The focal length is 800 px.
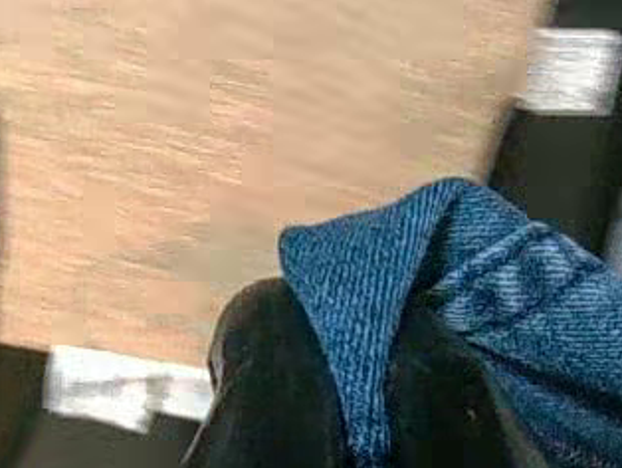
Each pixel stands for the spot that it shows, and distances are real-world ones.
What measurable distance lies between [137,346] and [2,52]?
0.168 meters

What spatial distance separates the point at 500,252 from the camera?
0.096 m

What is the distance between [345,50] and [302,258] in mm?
297

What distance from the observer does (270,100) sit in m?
0.384

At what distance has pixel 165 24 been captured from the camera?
14.83 inches

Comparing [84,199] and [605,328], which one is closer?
[605,328]

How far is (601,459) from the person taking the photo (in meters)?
0.089

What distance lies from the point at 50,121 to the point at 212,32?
9.5 centimetres

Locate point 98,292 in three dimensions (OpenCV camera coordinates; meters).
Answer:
(-0.115, 0.032, 0.426)

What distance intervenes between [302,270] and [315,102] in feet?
0.995

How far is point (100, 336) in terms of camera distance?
43.7cm

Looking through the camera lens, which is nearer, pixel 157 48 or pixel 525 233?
pixel 525 233

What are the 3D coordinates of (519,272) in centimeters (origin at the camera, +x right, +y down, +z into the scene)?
(2.4, 0.5, 9.5)

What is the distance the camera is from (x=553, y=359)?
0.304ft

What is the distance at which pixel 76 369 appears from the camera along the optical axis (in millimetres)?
451

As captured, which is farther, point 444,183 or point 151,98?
point 151,98

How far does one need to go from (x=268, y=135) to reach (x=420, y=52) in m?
0.081

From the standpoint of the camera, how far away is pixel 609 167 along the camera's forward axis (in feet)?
1.322

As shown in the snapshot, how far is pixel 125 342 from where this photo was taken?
0.438m

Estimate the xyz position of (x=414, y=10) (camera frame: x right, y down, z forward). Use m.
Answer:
(0.046, -0.098, 0.363)

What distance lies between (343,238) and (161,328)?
0.352 metres
